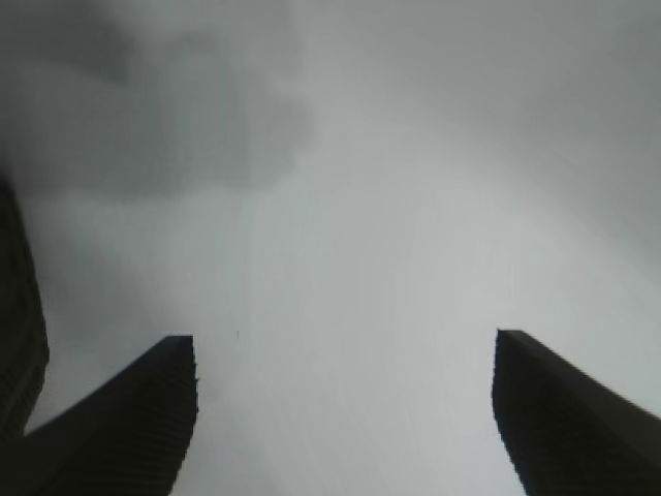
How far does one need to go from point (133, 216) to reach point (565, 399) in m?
0.238

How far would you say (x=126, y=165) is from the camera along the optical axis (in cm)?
27.0

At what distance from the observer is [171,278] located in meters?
0.284

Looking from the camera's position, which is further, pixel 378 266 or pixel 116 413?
pixel 378 266

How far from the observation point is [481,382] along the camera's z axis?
312 mm

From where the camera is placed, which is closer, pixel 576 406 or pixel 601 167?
pixel 576 406

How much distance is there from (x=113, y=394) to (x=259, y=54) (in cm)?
20.9

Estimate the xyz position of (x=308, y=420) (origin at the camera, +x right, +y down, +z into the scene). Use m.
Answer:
(-0.015, 0.106, 0.307)

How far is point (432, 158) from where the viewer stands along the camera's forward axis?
0.927 ft

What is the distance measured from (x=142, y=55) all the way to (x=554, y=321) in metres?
0.264

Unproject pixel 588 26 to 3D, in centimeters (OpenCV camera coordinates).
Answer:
(13.3, -11.0, 27.9)

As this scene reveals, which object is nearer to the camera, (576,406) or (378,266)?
(576,406)

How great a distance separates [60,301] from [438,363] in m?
0.210

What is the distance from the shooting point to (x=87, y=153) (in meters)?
0.267

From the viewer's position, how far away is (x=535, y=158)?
0.948 ft

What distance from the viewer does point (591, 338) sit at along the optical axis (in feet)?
1.022

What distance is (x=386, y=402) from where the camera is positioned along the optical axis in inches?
12.18

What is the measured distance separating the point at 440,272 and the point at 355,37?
0.133 meters

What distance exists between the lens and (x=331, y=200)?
0.282 metres

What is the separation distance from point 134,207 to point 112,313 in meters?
0.060

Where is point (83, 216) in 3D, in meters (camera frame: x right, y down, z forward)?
(-0.129, -0.010, 0.274)
